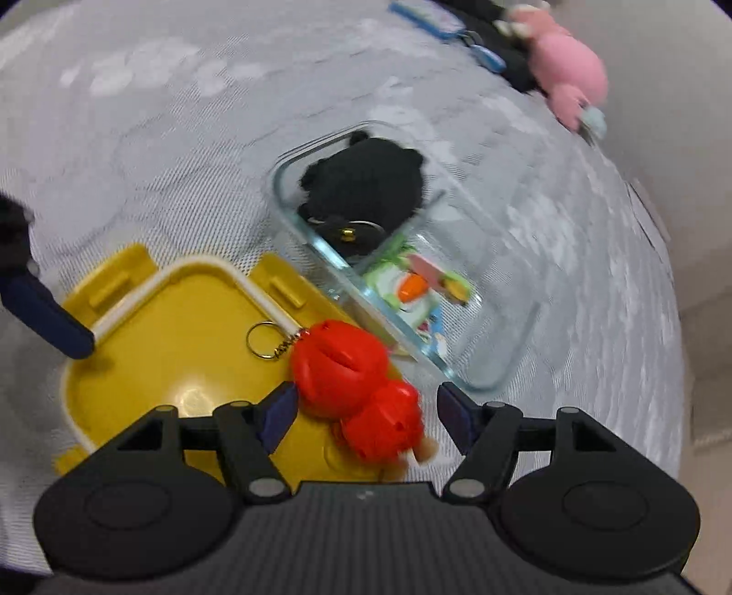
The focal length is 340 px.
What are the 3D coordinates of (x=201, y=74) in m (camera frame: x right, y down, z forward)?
(-0.159, -0.229, 0.243)

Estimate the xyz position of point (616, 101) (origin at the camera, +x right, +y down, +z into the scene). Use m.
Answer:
(0.875, -0.727, 0.776)

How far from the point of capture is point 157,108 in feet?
0.691

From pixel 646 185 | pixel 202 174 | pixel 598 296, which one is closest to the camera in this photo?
pixel 202 174

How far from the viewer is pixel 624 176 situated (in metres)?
0.799

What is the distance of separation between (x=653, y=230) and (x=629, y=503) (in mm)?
1048

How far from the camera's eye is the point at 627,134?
0.830 m

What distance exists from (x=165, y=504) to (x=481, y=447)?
0.066m

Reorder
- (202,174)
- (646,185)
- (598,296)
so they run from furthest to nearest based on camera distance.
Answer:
1. (646,185)
2. (598,296)
3. (202,174)

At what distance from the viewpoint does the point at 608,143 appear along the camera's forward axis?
0.896 m

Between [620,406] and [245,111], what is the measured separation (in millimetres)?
514

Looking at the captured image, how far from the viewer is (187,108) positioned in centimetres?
22.1

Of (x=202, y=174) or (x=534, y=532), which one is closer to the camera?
(x=534, y=532)

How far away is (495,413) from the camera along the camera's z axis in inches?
3.47

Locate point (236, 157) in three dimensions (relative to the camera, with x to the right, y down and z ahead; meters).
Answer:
(-0.096, -0.113, 0.222)

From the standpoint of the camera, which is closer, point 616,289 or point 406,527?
point 406,527

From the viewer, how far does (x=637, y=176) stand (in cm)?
90.0

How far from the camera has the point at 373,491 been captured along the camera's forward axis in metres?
0.054

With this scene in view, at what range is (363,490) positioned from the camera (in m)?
0.055

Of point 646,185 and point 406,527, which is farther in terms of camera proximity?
point 646,185

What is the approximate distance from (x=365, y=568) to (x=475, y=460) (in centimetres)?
3.6

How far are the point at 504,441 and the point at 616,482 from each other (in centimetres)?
3.0

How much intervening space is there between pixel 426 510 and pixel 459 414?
58mm
